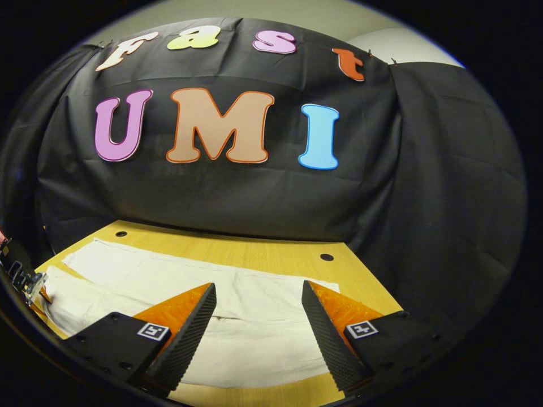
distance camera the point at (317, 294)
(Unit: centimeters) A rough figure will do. ~12 centimeters
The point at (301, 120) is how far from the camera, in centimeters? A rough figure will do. ~63 centimeters
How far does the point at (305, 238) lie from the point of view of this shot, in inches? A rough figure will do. ~30 inches
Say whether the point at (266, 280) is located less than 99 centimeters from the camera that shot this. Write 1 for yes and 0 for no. 1
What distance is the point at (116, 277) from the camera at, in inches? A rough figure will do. ~12 inches
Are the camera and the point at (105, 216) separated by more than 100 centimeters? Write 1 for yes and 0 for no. 0
